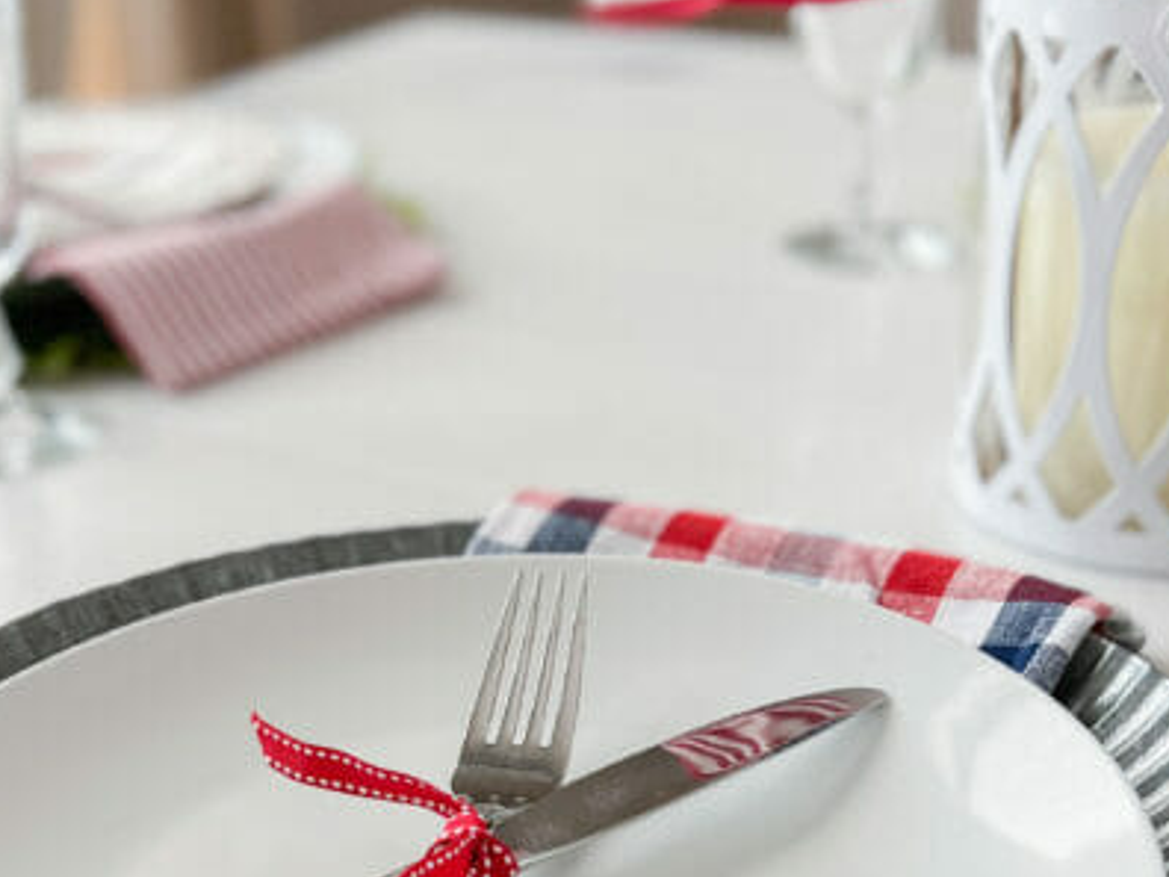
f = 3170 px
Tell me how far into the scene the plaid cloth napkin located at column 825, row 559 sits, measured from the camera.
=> 31.1in
